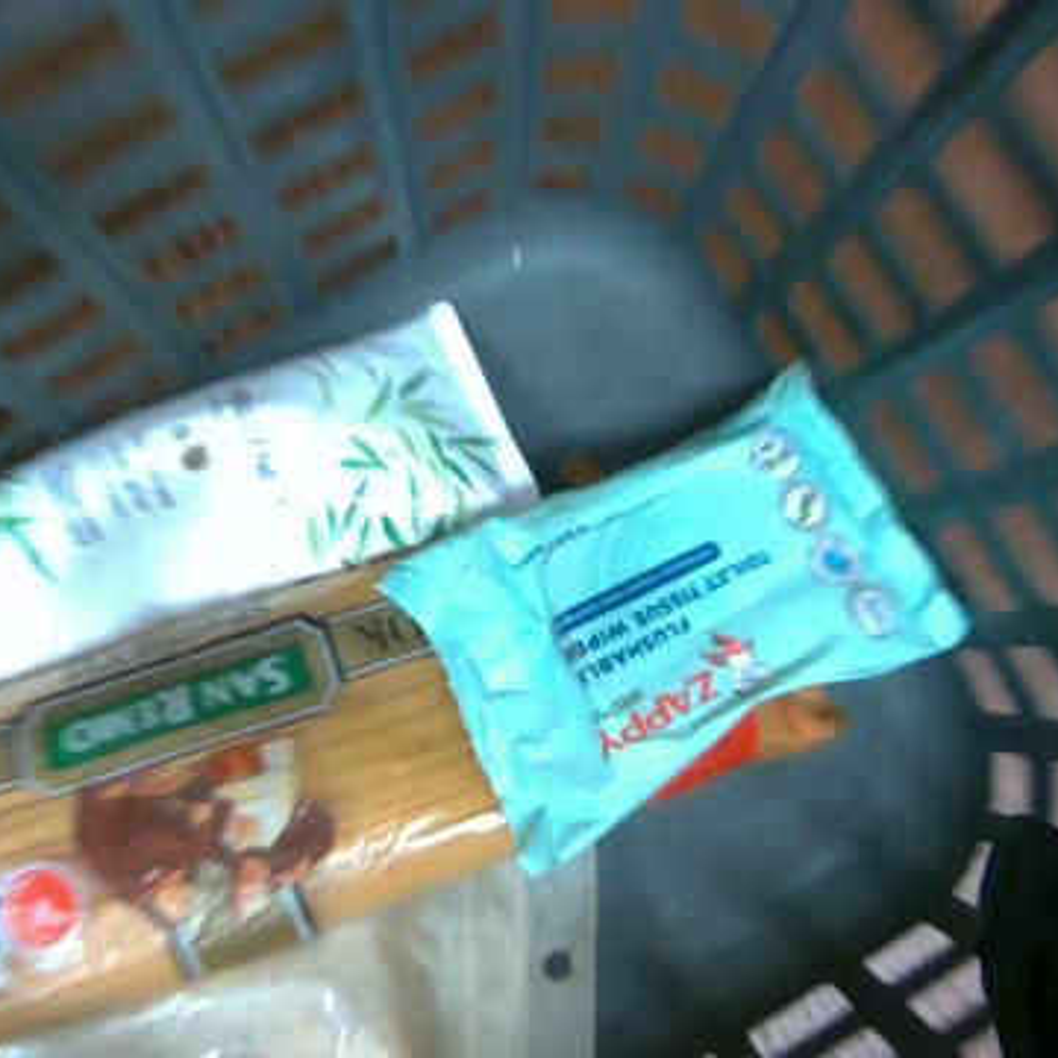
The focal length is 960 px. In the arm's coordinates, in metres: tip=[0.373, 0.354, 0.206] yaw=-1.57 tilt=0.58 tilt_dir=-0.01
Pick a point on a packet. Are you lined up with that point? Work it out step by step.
Packet: pixel (715, 583)
Going straight down, the gripper lands at: (452, 736)
Error right in the image: about 0.063 m
Error up in the image: about 0.038 m
Image right, in the arm's axes = (cos(yaw), sin(yaw)) = (cos(-1.57), sin(-1.57)) = (0.001, -1.000)
Image up, in the arm's axes = (-sin(yaw), cos(yaw)) = (1.000, 0.001)
Move = error right * image right + error up * image up = 0.063 * (0.001, -1.000) + 0.038 * (1.000, 0.001) = (0.038, -0.063) m
Goal = tip + move = (0.373, 0.354) + (0.038, -0.063) = (0.411, 0.291) m
Length of the move = sqrt(0.038^2 + (-0.063)^2) = 0.074 m
Lined up (within 0.02 m)? 0.074 >= 0.02, so no
